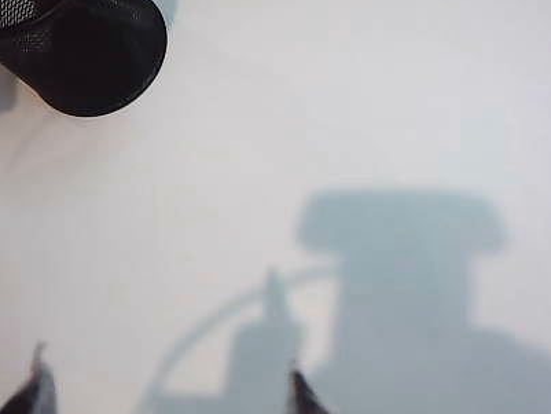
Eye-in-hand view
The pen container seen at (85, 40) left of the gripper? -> Yes
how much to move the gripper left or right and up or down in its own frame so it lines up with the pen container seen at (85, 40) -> Left: 58 mm / down: 27 mm
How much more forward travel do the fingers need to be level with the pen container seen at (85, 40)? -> About 198 mm
